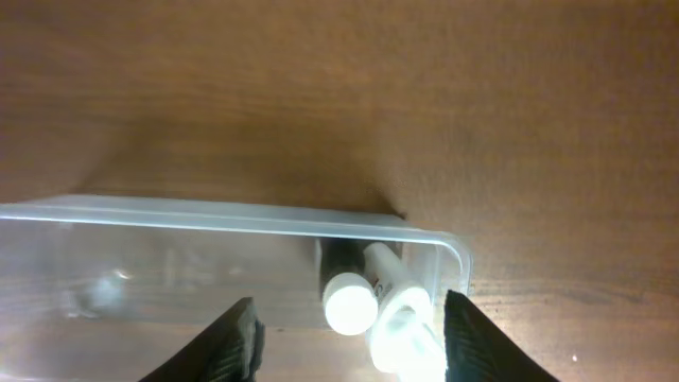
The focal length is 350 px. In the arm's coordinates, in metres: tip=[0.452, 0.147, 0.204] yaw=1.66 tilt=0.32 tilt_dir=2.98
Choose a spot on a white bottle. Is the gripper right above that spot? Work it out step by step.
White bottle: at (406, 349)
Where the gripper would land: (321, 227)
Gap right in the image ≈ 0.048 m
Gap up in the image ≈ -0.069 m
Image right, in the arm's axes = (cos(yaw), sin(yaw)) = (cos(1.66), sin(1.66)) = (-0.089, 0.996)
Image up, in the arm's axes = (-sin(yaw), cos(yaw)) = (-0.996, -0.089)
Move = gap right × image right + gap up × image up = 0.048 × (-0.089, 0.996) + (-0.069) × (-0.996, -0.089) = (0.064, 0.054) m
New position = tip + move = (0.452, 0.147) + (0.064, 0.054) = (0.516, 0.201) m
Distance to move = √(0.064² + 0.054²) = 0.084 m
Lined up (within 0.02 m)? 0.084 ≥ 0.02, so no
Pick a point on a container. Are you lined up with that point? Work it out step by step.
Container: at (128, 268)
Where the gripper would land: (321, 227)
Gap right in the image ≈ -0.163 m
Gap up in the image ≈ -0.059 m
Image right, in the arm's axes = (cos(yaw), sin(yaw)) = (cos(1.66), sin(1.66)) = (-0.089, 0.996)
Image up, in the arm's axes = (-sin(yaw), cos(yaw)) = (-0.996, -0.089)
Move = gap right × image right + gap up × image up = -0.163 × (-0.089, 0.996) + (-0.059) × (-0.996, -0.089) = (0.073, -0.157) m
New position = tip + move = (0.452, 0.147) + (0.073, -0.157) = (0.525, -0.010) m
Distance to move = √(0.073² + (-0.157)²) = 0.173 m
Lined up (within 0.02 m)? 0.173 ≥ 0.02, so no
